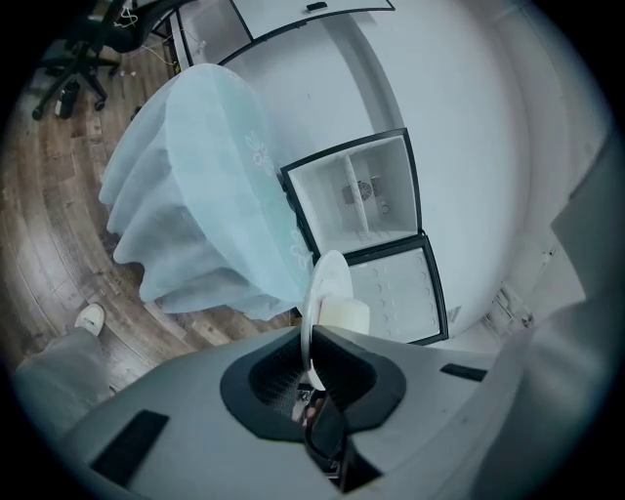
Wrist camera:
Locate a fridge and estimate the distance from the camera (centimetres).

x=363, y=161, 59 cm

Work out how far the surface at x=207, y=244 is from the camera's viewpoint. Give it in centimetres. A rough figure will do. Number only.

18

